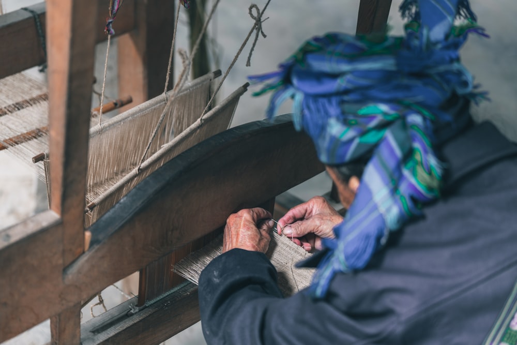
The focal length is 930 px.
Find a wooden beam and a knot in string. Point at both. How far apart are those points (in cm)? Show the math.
Wooden beam: pixel (195, 199), depth: about 170.2 cm
Knot in string: pixel (256, 28), depth: about 184.6 cm
Gap in the image plane: about 35.1 cm
Depth gap = 184.6 - 170.2 = 14.4 cm
Total distance = sqrt(gap in the image plane^2 + depth gap^2) = sqrt(35.1^2 + 14.4^2) = 37.9 cm
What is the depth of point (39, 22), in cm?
229.1
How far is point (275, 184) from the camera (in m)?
1.880
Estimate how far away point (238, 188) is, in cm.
178.4
